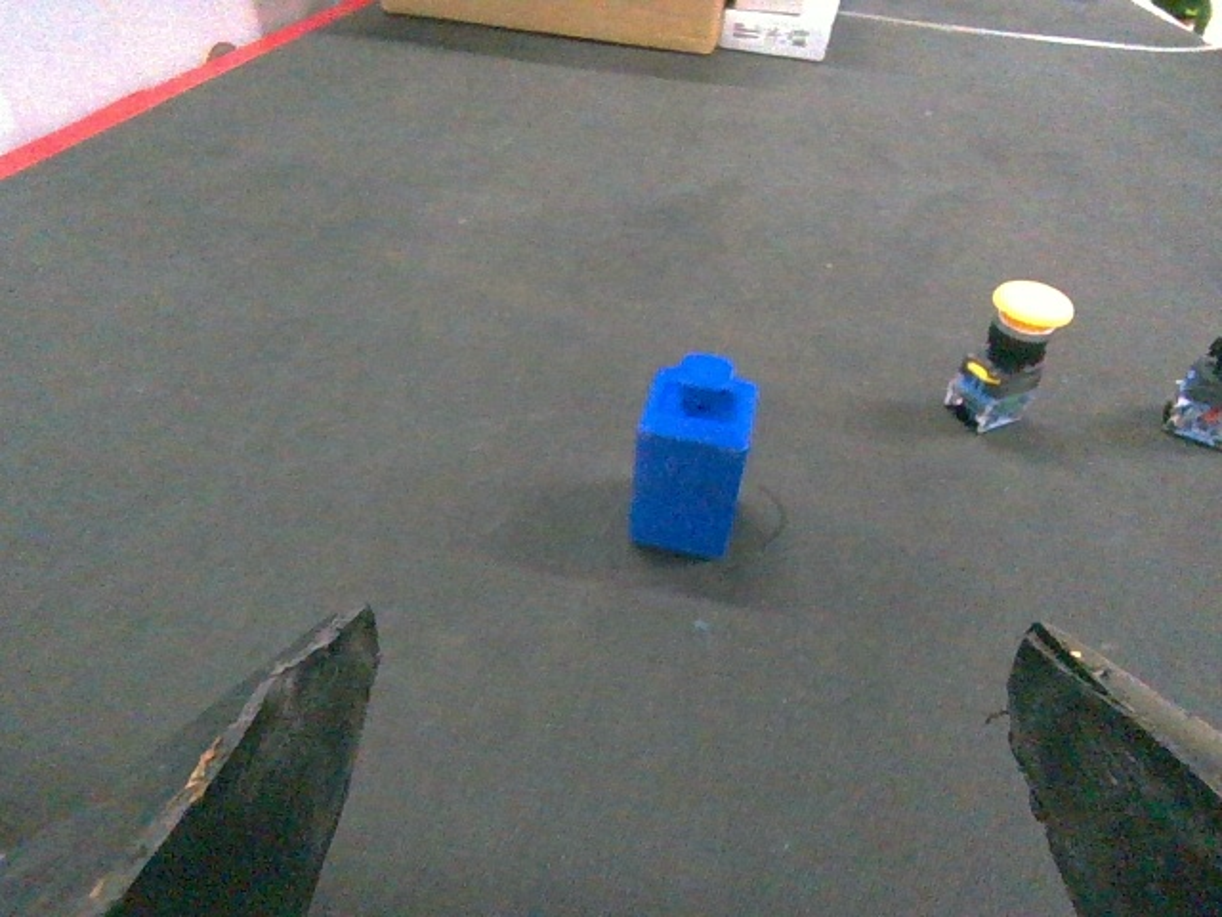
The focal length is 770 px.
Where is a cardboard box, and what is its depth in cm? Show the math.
Position in the image: (799, 37)
Edge pixels: (722, 30), (829, 30)
Size in the image = 829 − 722 = 107 px
Physical size ≈ 14.0 cm
Distance = focal length × physical size ÷ size in the image = 770 × 14.0 ÷ 107 = 100.7 cm
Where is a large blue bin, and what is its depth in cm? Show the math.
Position in the image: (697, 419)
Edge pixels: (636, 442), (744, 463)
Size in the image = √((744 − 636)² + (463 − 442)²) = 110 px
Physical size ≈ 4.6 cm
Distance = focal length × physical size ÷ size in the image = 770 × 4.6 ÷ 110 = 32.2 cm
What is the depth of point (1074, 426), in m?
0.452
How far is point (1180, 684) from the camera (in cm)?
32.7
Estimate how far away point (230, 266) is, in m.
0.540
